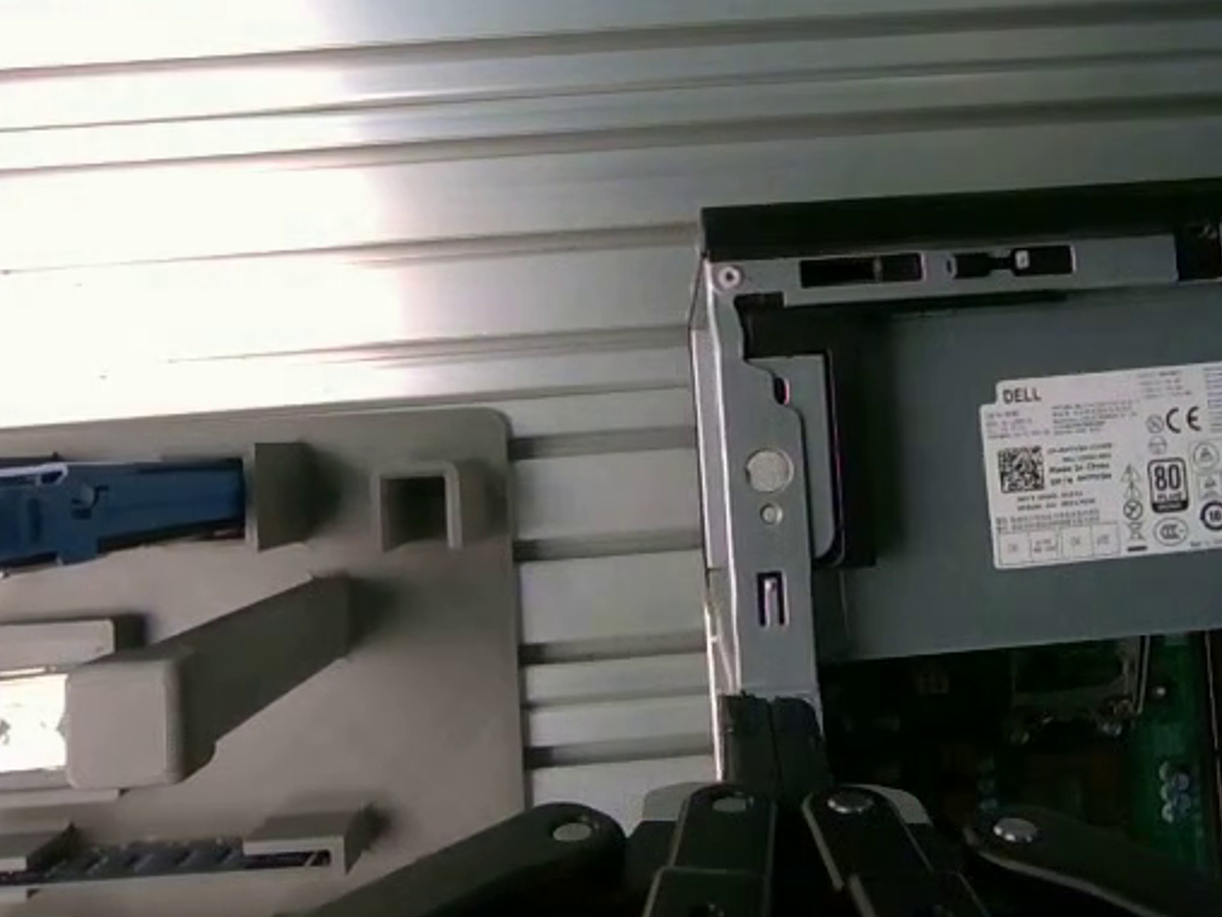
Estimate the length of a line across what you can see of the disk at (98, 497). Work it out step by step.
Real span ≈ 2.4 cm
Edge pixels: (94, 463), (105, 551)
Span in the image = √((105 − 94)² + (551 − 463)²) = 89 px
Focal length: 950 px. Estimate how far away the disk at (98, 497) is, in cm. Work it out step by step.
Depth = focal length × real span / span in the image = 950 × 2.4 / 89 = 25.6 cm
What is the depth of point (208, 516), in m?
0.30
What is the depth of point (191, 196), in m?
0.37
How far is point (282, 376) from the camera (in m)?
0.37
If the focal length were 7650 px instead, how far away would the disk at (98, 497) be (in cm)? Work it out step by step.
Depth = focal length × real span / span in the image = 7650 × 2.4 / 89 = 206.3 cm
